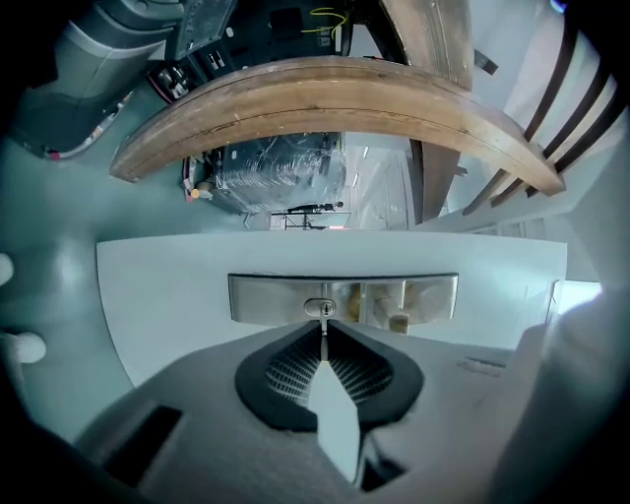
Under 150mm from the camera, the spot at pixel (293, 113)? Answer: nope
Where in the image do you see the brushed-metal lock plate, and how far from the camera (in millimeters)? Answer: (265, 296), 174mm
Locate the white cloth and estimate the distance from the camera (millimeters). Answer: white cloth not found
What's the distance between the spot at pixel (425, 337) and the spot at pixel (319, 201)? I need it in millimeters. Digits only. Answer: 997
